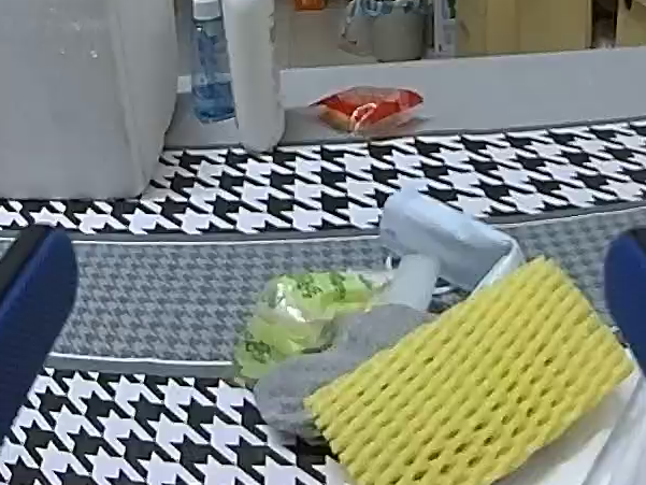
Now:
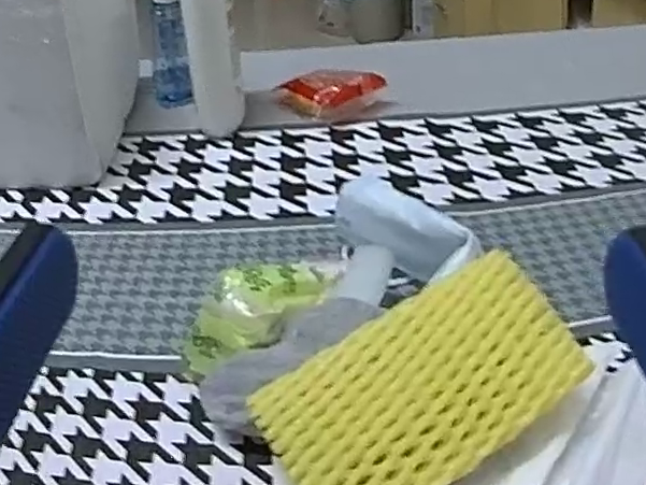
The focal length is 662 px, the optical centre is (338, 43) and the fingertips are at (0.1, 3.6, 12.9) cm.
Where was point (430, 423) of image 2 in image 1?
[482, 420]
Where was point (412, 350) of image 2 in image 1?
[464, 351]
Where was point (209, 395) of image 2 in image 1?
[264, 397]
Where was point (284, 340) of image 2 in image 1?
[335, 345]
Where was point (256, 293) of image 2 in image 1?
[308, 299]
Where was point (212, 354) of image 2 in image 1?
[264, 359]
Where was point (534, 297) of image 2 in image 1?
[578, 301]
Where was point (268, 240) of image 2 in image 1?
[313, 250]
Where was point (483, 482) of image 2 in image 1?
[529, 477]
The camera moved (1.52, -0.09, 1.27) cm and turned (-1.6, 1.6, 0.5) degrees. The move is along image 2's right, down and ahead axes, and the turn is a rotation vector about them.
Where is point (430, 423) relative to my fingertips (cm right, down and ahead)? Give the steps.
In image 1: (482, 420)
Lens distortion: too large to triangulate
Depth by eye ≈ 19.4 cm
Right of the camera ≈ 3.1 cm
Down from the camera ≈ 12.7 cm
From the fingertips = (right, down, depth) − fingertips = (3.1, 12.7, 19.4) − (0.1, 3.6, 12.9) = (3.0, 9.1, 6.5) cm
Between the fingers? no
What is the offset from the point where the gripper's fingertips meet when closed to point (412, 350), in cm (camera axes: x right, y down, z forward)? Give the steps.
In image 1: (464, 351)
Lens distortion: too large to triangulate
Depth by eye ≈ 21.3 cm
Right of the camera ≈ 2.6 cm
Down from the camera ≈ 10.7 cm
From the fingertips = (right, down, depth) − fingertips = (2.6, 10.7, 21.3) − (0.1, 3.6, 12.9) = (2.5, 7.1, 8.4) cm
Between the fingers? no
